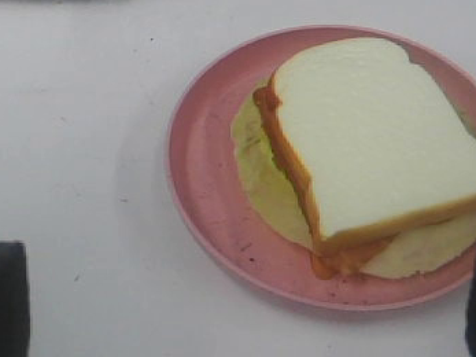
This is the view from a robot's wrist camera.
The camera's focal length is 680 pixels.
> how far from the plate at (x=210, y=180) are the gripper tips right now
Approx. 31 centimeters.
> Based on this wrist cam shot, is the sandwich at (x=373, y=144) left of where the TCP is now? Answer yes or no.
No.
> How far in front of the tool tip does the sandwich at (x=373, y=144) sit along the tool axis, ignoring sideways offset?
Approx. 25 centimeters.
